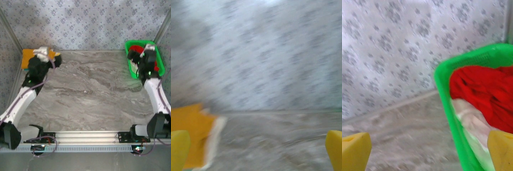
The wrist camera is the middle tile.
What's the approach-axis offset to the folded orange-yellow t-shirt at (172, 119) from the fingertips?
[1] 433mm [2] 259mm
2
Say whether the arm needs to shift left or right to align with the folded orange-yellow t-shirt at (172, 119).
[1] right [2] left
2
